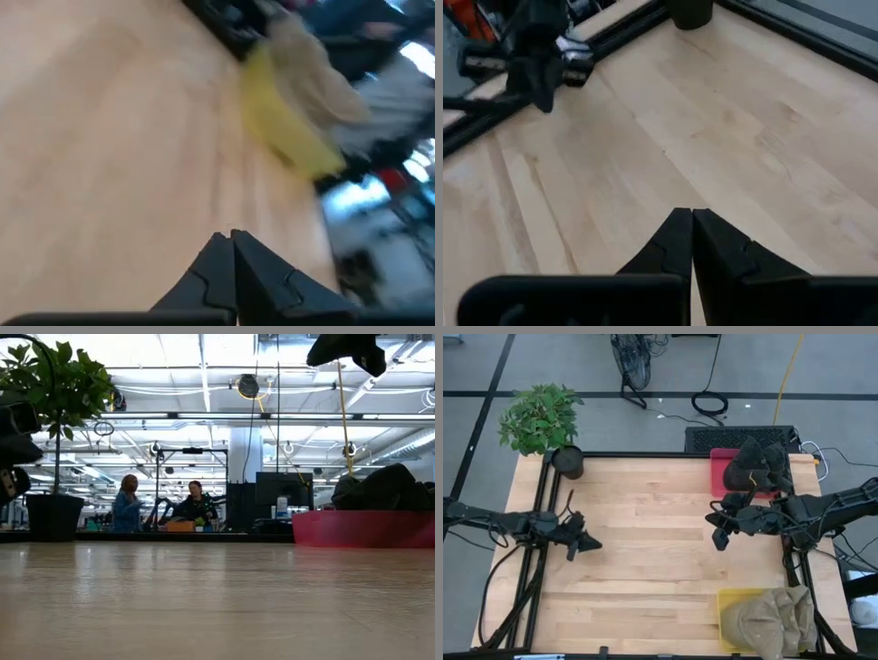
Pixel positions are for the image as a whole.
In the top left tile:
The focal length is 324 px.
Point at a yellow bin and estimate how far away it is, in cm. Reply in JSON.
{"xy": [284, 124], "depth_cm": 48.8}
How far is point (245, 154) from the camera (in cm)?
44.8
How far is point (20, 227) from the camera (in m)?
0.17
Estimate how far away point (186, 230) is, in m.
0.27
